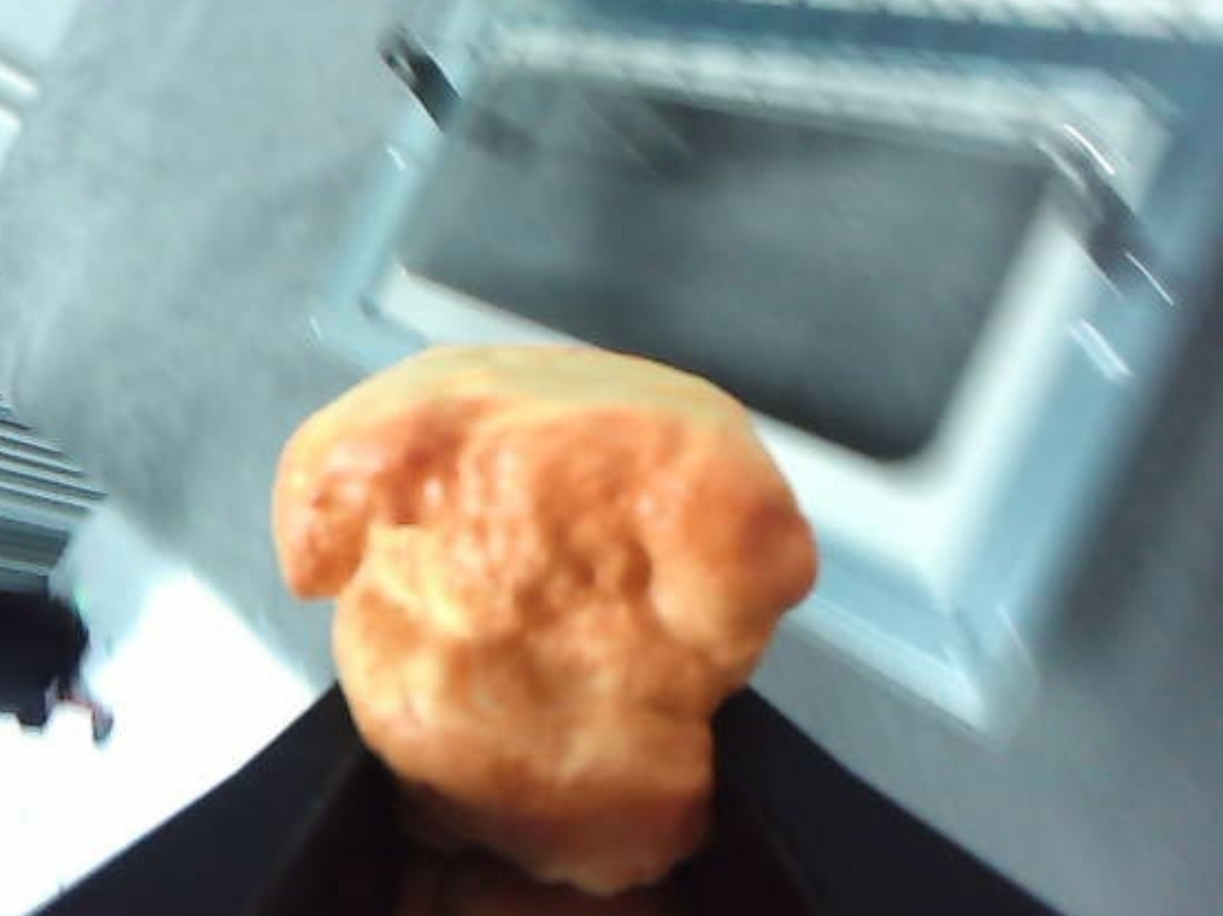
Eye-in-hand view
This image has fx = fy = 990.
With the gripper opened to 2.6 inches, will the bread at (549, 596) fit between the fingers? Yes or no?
yes
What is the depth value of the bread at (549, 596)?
3.2 inches
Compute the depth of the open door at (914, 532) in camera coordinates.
11.0 inches
